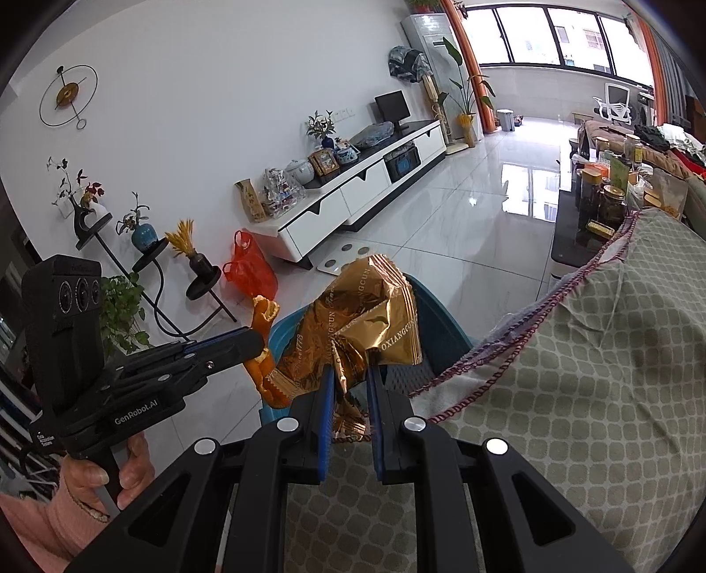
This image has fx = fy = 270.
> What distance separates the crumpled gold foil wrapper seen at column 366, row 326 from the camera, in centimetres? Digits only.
11
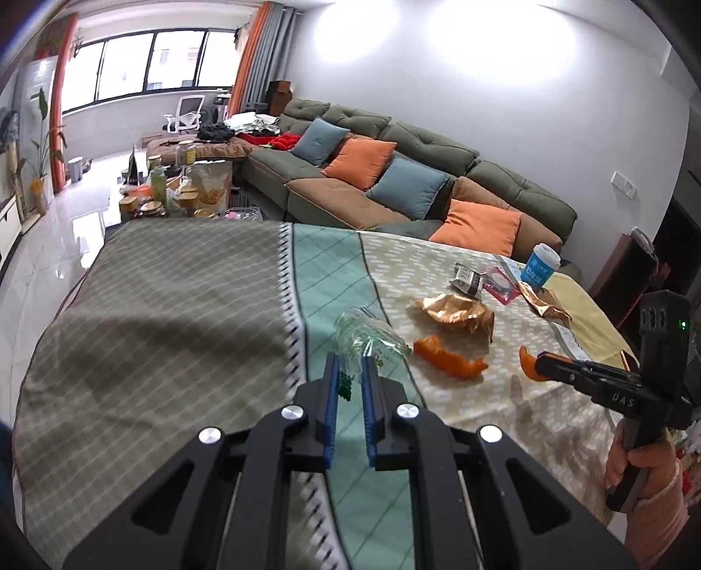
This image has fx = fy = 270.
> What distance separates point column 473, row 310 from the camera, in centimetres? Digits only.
24
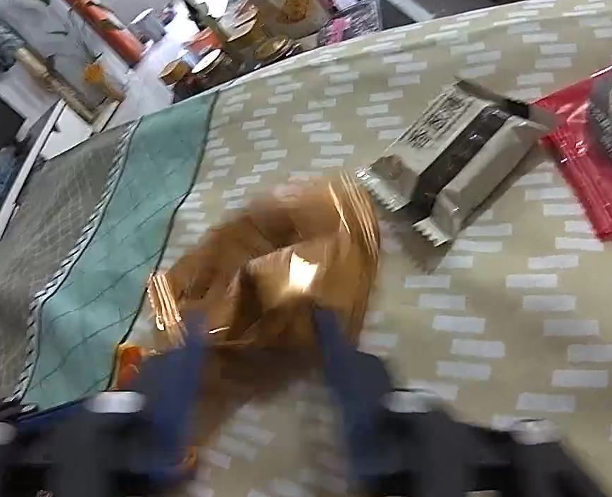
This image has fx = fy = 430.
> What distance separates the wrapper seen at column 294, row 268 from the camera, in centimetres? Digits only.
14
